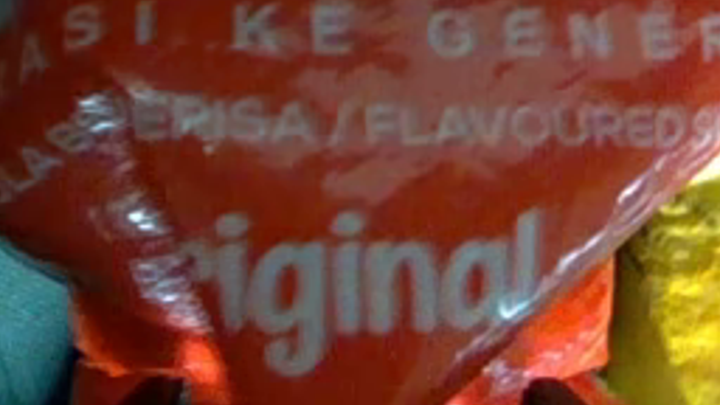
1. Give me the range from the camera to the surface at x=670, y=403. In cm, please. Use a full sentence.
Seen from the camera, the surface at x=670, y=403 lies at a depth of 12.1 cm.
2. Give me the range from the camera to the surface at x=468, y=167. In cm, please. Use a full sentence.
Seen from the camera, the surface at x=468, y=167 lies at a depth of 6.6 cm.
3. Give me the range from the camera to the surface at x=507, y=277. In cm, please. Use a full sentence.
Seen from the camera, the surface at x=507, y=277 lies at a depth of 6.8 cm.
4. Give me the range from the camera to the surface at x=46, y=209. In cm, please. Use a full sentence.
Seen from the camera, the surface at x=46, y=209 lies at a depth of 6.6 cm.
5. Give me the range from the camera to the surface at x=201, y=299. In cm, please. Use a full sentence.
Seen from the camera, the surface at x=201, y=299 lies at a depth of 6.9 cm.
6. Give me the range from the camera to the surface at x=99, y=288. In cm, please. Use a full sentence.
Seen from the camera, the surface at x=99, y=288 lies at a depth of 7.1 cm.
